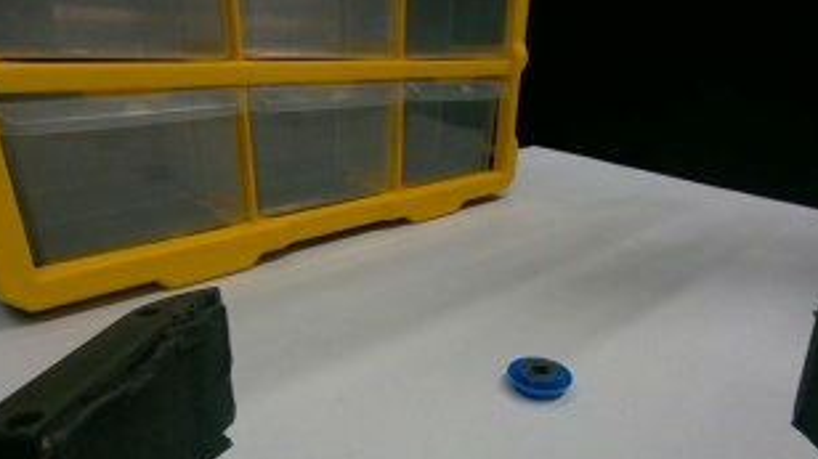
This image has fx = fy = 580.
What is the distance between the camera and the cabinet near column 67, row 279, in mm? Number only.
282
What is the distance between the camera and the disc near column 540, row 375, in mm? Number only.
260
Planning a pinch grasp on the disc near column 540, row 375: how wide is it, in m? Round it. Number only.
0.03
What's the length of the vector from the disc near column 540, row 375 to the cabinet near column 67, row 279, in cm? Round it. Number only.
23
